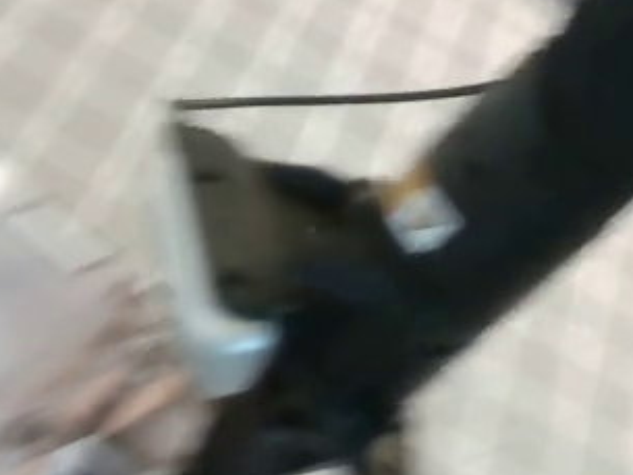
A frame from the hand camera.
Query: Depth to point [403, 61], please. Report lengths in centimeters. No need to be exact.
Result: 74 centimeters
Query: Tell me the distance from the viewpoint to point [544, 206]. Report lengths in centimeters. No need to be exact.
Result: 36 centimeters
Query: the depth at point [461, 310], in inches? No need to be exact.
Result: 15 inches
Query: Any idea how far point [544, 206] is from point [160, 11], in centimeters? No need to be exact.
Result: 37 centimeters
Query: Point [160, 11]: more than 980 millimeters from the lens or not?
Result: no
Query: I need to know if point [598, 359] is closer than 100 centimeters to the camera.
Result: yes
